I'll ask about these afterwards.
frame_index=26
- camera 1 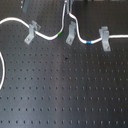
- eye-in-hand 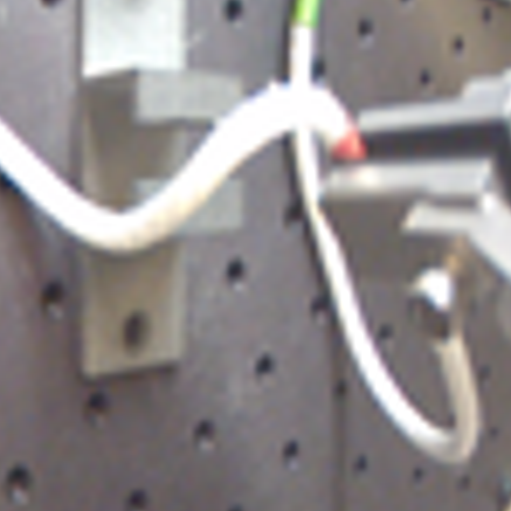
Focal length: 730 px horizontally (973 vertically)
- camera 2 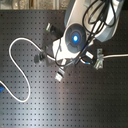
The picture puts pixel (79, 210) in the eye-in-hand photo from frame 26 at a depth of 6 inches.
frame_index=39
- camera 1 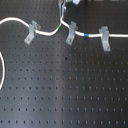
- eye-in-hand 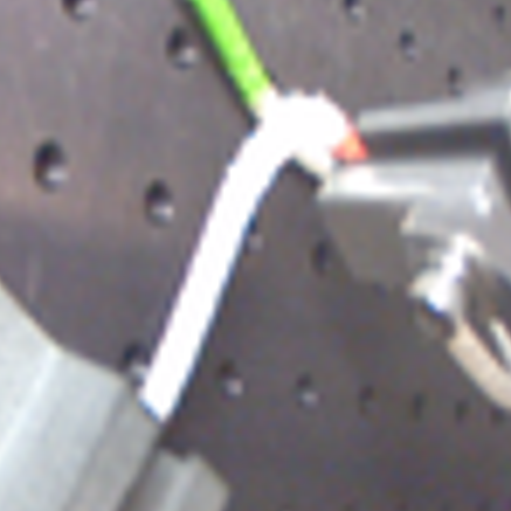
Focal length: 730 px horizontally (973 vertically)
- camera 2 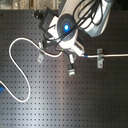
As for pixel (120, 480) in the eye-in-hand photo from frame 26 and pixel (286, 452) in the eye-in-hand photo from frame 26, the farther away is pixel (286, 452) in the eye-in-hand photo from frame 26.
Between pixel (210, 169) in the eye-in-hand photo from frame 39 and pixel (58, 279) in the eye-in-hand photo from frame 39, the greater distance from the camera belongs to pixel (210, 169) in the eye-in-hand photo from frame 39.
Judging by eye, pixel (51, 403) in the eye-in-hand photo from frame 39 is 5 inches from the camera.
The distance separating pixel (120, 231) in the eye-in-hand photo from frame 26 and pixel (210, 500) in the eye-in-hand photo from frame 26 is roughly 3 inches.
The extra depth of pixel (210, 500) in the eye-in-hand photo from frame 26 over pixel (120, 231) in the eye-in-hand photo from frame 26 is 2 inches.
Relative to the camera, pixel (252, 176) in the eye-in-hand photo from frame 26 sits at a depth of 8 inches.
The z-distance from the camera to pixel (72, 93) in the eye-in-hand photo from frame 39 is 5 inches.
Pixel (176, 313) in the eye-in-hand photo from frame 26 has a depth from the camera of 7 inches.
